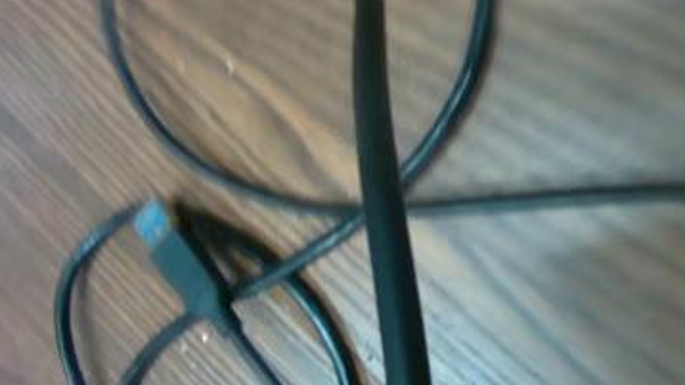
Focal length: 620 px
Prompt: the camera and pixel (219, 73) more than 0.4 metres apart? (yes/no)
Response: no

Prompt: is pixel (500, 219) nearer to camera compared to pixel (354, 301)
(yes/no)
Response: yes

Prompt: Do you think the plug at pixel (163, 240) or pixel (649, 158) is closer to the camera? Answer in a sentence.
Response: In the depth comparison of the plug at pixel (163, 240) and pixel (649, 158), the closer one is pixel (649, 158).

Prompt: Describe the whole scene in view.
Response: Dark cabling lies in loops and crossings over a brown, wood-grained surface. A connector with a blue tip sits toward the lower left, and a thick, dark strip runs from top to bottom near the middle. The picture is rather blurry.

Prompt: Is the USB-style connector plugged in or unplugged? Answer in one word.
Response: Unplugged

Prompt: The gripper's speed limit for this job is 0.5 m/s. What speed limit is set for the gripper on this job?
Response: 0.5 m/s

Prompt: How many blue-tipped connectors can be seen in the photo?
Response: There is one blue-tipped connector.

